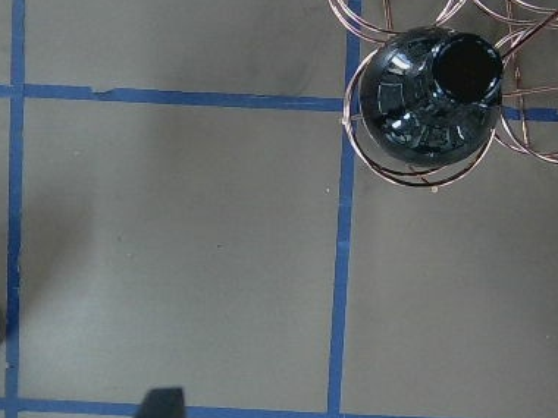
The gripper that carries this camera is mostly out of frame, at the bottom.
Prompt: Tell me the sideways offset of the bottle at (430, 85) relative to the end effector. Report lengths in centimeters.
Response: Right: 2 centimeters

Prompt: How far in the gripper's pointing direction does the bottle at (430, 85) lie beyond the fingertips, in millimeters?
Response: 94 millimeters

